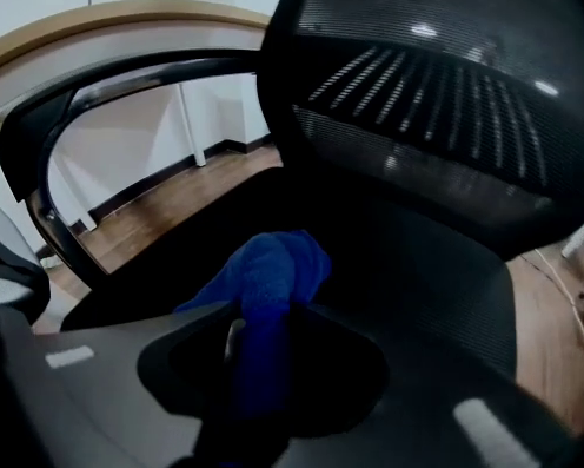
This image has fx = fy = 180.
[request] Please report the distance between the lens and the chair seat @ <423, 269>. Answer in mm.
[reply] 199 millimeters.
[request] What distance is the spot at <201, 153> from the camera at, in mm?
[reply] 1223 millimeters.
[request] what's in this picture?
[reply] A gripper is holding a crumpled piece of fabric over a mesh-backed office chair, with a wood-look floor and white panels behind.
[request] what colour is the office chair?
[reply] Black
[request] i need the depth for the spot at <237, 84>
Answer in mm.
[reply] 999 millimeters.
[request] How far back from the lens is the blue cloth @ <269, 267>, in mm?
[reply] 106 millimeters.
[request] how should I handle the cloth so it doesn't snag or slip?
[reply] Keep a firm pinch on the bunched part and lift it clear of the chair before moving sideways.
